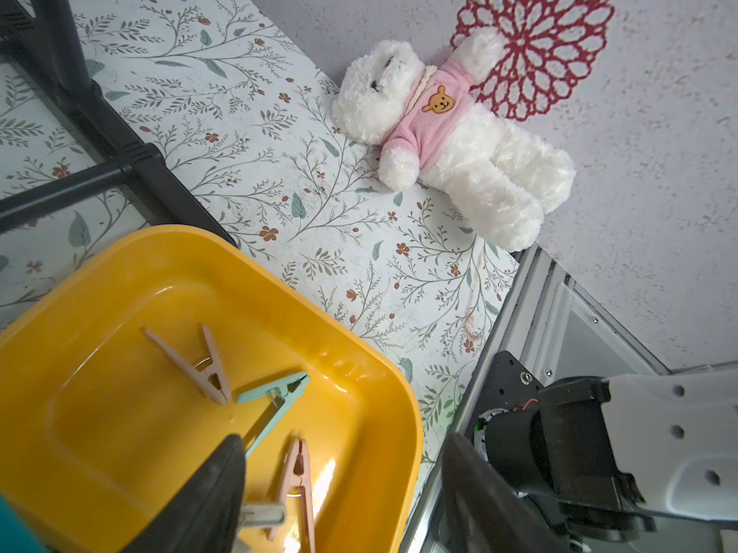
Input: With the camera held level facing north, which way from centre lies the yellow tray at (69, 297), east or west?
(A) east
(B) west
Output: (B)
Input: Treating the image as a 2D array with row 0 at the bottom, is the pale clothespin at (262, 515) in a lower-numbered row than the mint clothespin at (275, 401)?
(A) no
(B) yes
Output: (B)
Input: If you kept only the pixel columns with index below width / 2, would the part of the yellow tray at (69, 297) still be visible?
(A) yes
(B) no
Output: (A)
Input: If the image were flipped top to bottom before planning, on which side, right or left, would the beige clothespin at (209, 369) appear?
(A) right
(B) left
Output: (B)
